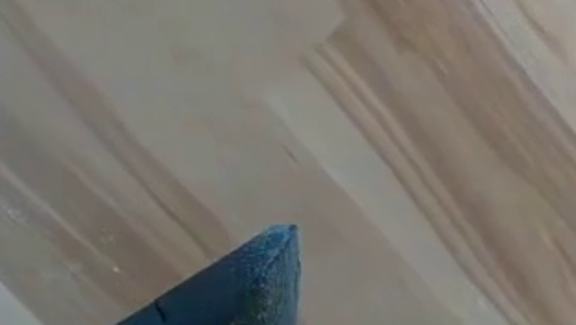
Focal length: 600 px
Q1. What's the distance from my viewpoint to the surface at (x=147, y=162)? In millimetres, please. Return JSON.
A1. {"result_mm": 188}

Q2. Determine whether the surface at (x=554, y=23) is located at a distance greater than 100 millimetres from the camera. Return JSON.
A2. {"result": true}

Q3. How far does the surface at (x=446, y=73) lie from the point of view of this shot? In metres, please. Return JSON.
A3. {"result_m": 0.197}

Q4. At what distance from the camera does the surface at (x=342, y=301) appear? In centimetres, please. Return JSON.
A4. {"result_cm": 19.0}

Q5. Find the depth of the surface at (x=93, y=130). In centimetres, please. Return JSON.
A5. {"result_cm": 18.7}

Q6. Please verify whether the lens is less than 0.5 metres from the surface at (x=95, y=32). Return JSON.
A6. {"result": true}

